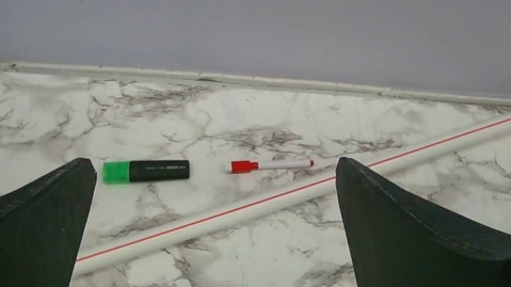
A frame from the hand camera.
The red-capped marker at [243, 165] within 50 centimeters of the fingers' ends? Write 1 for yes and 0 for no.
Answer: 1
